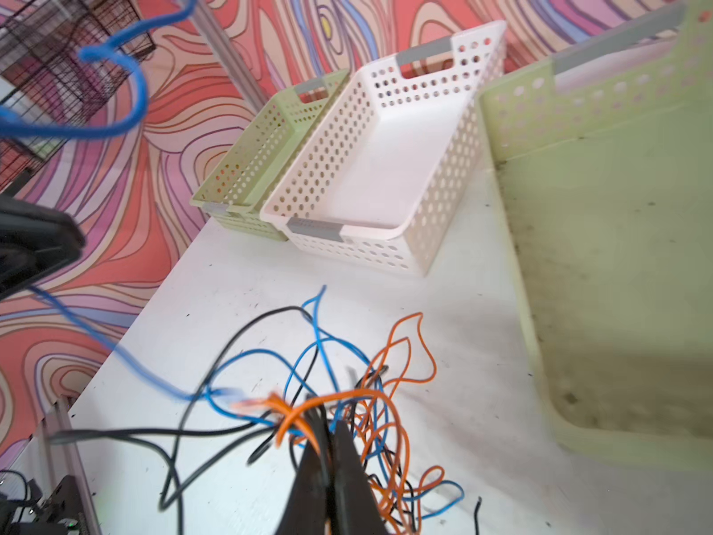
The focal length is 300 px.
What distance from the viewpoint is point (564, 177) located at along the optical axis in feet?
1.00

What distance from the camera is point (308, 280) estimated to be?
0.39 m

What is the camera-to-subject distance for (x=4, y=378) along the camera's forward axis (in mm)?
450

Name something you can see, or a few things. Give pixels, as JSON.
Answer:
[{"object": "orange cable", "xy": [298, 410]}]

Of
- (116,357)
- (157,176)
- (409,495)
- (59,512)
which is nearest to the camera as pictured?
(409,495)

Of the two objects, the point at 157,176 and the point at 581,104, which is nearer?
the point at 581,104

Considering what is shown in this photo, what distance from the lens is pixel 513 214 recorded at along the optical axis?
12.11 inches

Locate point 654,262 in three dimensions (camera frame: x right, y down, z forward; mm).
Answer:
(210, -4, 239)

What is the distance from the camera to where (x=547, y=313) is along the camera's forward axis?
249 mm

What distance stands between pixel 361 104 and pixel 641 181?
351mm

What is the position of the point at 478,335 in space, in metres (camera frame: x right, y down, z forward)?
(0.100, 0.053, 0.264)

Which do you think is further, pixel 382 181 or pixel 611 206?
pixel 382 181

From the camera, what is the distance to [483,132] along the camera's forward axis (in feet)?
0.88

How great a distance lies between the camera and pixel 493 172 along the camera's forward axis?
0.24 meters

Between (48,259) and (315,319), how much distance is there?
259 millimetres

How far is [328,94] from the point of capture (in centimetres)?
54.4

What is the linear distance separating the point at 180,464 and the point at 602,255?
44.9 centimetres

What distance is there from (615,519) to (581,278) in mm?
144
